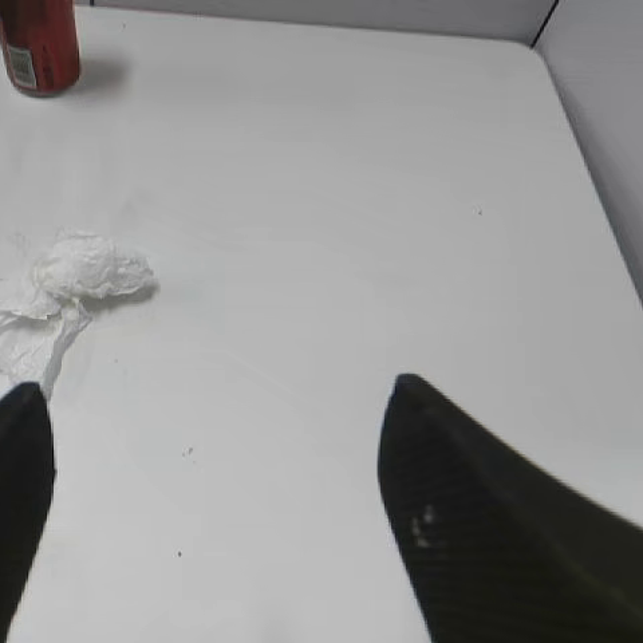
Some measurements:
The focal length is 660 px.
### how much sideways and how much vertical for the gripper to target the tall red can
In cm, please.
Move the gripper 11.4 cm to the left and 4.6 cm up.

### What's the camera's distance to the tall red can (cm)?
44.3 cm or so.

